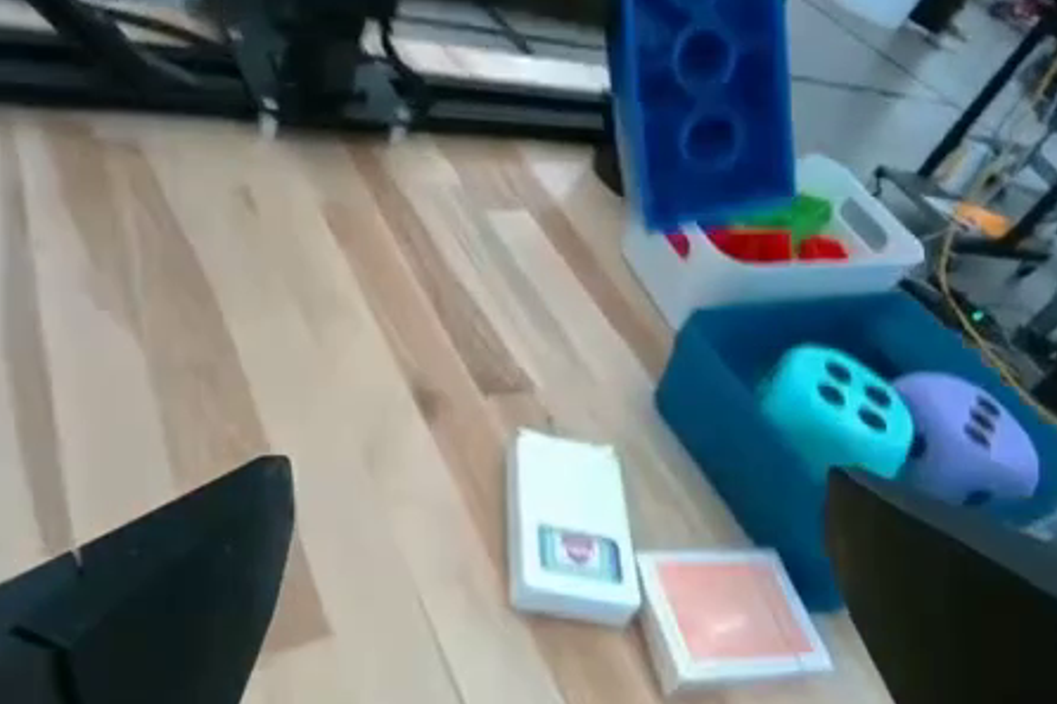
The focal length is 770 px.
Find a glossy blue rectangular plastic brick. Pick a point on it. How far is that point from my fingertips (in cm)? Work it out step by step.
Where the fingertips would meet: pixel (563, 492), depth ≈ 10.9 cm
Glossy blue rectangular plastic brick: pixel (702, 46), depth ≈ 15.3 cm
Ahead = object depth - fingertip depth = 15.3 - 10.9 = 4.4 cm
Right of the fingertips ≈ 3.2 cm
Down from the fingertips ≈ -8.1 cm
Straight-line distance = √(ahead² + right² + down²) = √(4.4² + 3.2² + (-8.1)²) = 9.8 cm
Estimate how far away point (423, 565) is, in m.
0.36
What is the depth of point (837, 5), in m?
5.75
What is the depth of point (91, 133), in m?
0.51
